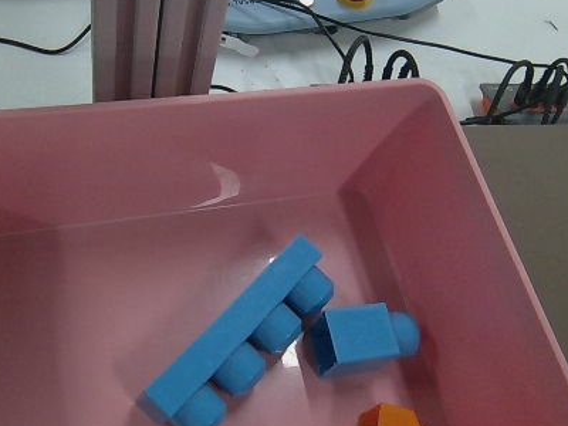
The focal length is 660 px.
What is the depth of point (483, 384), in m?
0.353
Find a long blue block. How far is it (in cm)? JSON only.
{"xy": [293, 290], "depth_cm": 37.4}
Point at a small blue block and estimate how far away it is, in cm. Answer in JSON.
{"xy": [355, 340], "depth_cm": 35.9}
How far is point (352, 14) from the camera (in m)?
0.627
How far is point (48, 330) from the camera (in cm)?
35.8
